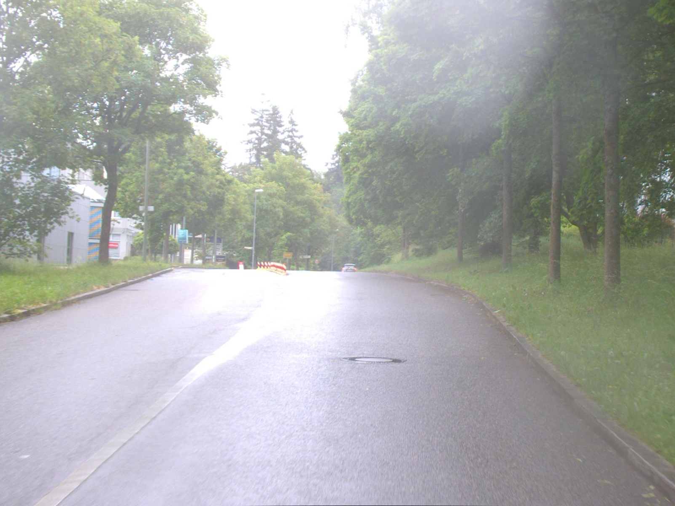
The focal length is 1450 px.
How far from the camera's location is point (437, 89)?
43598 millimetres

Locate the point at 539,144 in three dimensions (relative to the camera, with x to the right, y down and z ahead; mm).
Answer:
(6030, -3208, 43046)

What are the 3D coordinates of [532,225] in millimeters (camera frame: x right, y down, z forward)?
(7210, -1024, 53453)

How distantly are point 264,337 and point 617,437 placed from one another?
952 centimetres

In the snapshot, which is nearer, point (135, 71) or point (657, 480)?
point (657, 480)

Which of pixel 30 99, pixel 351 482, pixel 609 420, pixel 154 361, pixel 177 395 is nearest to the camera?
pixel 351 482

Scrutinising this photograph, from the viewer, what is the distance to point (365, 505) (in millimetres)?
7798

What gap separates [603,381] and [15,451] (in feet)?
18.3

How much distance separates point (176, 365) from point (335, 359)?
1874 mm

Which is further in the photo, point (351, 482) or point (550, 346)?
point (550, 346)

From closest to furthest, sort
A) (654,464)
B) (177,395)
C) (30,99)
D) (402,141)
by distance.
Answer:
(654,464) < (177,395) < (30,99) < (402,141)

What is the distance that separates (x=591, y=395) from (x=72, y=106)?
30012mm

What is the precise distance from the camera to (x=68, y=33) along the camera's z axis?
41.4 meters

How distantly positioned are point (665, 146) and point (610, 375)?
2013cm

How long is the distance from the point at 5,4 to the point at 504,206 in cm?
2137

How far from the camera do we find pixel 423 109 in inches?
1754

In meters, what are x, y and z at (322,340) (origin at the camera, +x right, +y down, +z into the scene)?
(-0.19, 1.14, 18.86)

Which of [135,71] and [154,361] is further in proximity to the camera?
[135,71]

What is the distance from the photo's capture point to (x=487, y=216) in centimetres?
5493

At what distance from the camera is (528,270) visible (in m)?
39.9

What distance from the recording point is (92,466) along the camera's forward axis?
902 cm

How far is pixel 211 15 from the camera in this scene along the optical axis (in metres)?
53.5

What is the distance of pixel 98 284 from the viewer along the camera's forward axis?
33091 millimetres
